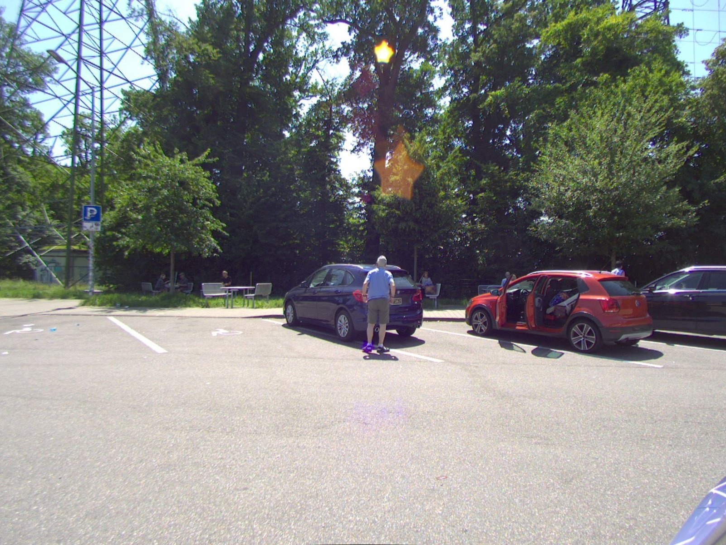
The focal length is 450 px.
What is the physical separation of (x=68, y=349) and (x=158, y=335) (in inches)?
72.3

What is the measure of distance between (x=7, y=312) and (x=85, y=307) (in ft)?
7.18

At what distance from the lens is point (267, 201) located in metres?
27.0

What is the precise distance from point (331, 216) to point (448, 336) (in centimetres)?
1865

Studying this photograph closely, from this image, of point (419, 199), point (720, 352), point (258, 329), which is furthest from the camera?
point (419, 199)

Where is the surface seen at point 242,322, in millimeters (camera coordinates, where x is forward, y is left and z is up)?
(12207, 3264, -1288)

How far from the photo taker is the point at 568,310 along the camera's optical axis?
885 centimetres

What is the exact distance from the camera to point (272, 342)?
8954mm

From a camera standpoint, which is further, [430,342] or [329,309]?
[329,309]

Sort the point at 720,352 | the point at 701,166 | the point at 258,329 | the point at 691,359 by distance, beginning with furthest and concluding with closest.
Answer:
1. the point at 701,166
2. the point at 258,329
3. the point at 720,352
4. the point at 691,359

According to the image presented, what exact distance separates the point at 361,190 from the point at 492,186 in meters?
8.01

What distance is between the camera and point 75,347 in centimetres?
826

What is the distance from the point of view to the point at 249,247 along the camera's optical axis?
26165 mm

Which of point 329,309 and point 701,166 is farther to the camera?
point 701,166

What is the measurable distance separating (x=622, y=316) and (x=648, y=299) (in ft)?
3.11

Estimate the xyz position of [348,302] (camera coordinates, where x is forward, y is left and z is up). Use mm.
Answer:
(9162, 292, -584)

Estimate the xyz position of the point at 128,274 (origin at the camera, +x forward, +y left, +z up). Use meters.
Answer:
(30.53, 15.90, -0.10)

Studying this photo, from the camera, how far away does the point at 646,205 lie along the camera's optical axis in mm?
16742

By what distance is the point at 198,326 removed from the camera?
11.3 metres

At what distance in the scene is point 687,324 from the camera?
9411mm

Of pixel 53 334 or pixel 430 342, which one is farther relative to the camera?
pixel 53 334

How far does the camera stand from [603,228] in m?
17.2

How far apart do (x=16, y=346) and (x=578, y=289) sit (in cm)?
1073
